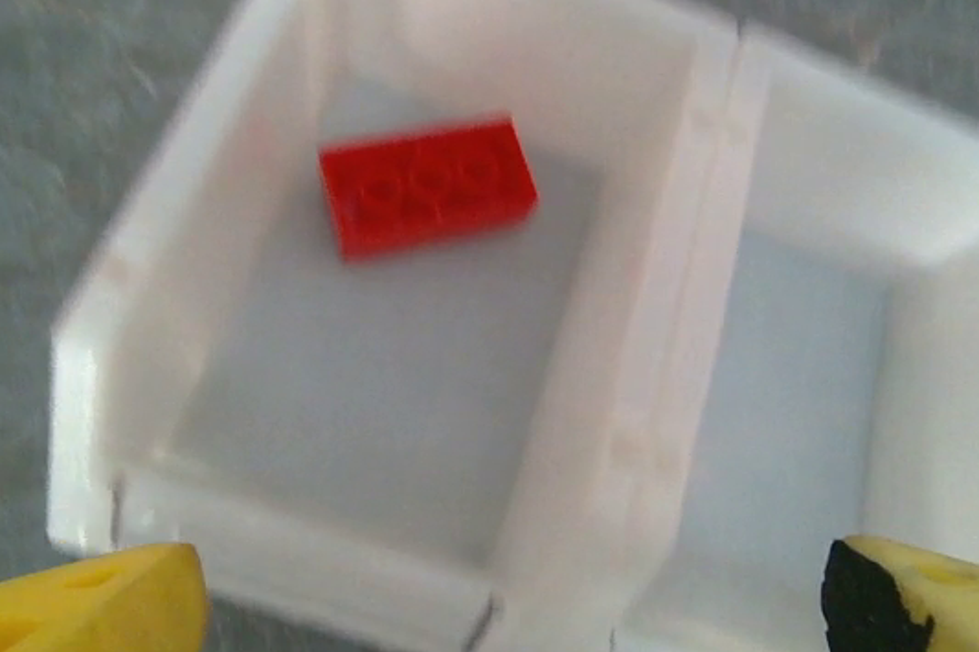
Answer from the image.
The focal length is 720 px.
If the gripper travels 190 millimeters the way it's pointing, do its fingertips stop short of the point level with the white tray at (500, 456)? Yes or no?
=> no
Should the red lego at (406, 190) go left or right, in this view, to end up in line with the gripper?
=> right
In the image, should the white tray at (500, 456) move up or down to reach the red lego at (406, 190)?
=> up
